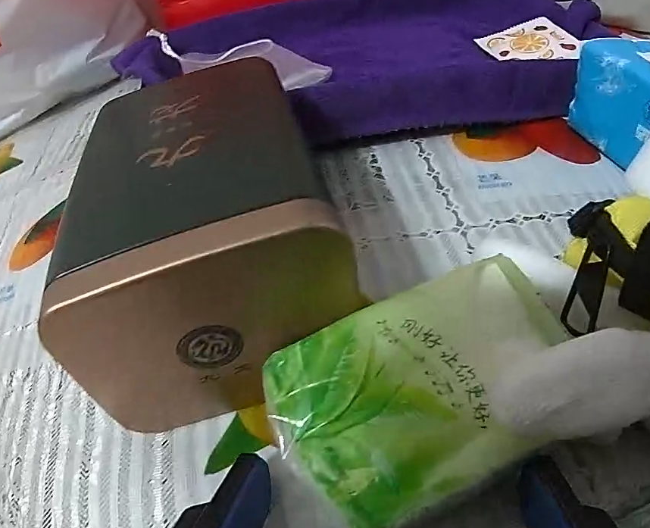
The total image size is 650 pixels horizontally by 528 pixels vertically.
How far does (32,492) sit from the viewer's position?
0.12m

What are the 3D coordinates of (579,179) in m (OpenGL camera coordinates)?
(0.122, 0.046, -0.203)

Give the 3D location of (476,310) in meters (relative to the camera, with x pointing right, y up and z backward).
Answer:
(0.037, -0.011, -0.109)

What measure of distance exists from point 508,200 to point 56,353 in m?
0.18

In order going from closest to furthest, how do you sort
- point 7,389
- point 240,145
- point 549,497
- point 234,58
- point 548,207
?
point 549,497 → point 240,145 → point 7,389 → point 548,207 → point 234,58

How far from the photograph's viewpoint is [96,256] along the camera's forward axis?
0.336ft

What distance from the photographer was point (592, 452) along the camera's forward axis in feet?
0.36

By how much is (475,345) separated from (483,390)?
0.01m

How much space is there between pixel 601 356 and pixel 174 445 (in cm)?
12.2

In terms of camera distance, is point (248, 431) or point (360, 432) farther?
point (248, 431)

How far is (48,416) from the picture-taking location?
0.14 meters

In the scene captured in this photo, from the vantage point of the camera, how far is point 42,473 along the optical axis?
0.13 meters

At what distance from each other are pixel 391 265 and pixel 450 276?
0.06m

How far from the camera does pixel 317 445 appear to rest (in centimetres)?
10.0

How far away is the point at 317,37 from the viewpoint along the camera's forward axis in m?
0.35

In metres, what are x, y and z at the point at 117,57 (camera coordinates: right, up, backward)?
(-0.167, 0.168, -0.319)

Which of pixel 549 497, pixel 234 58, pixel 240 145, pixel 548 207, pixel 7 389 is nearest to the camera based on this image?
pixel 549 497

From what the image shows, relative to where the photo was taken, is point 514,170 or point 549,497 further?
point 514,170

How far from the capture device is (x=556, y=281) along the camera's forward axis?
12.3 cm

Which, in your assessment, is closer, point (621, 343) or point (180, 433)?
point (621, 343)

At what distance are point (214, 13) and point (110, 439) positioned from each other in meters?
0.39

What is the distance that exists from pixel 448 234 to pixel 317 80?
0.15 meters

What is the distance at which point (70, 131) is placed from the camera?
1.037 feet
